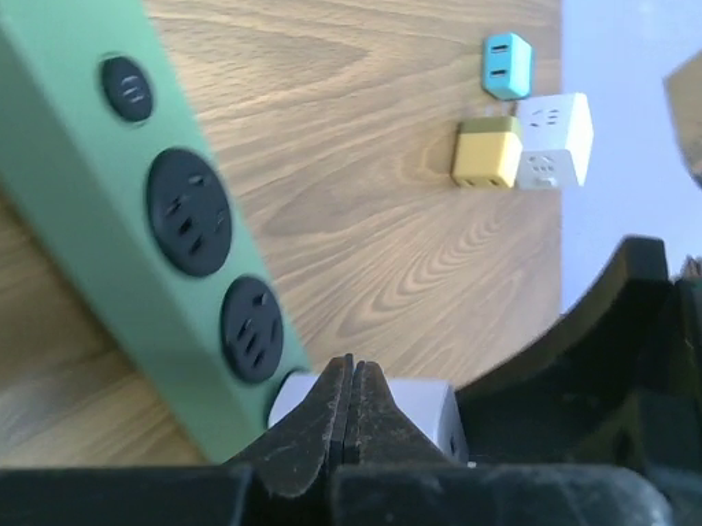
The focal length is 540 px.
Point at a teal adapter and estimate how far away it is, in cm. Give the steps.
Position in the image: (507, 65)
Endpoints: (506, 100), (509, 33)
Size in the image = √((509 - 506)² + (100 - 33)²) = 67 px
Actual size ≈ 4.9 cm
Depth = focal length × actual size / size in the image = 540 × 4.9 / 67 = 39.5 cm
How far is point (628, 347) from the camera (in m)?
0.14
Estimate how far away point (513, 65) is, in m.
0.41
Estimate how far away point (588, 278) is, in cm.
72.7
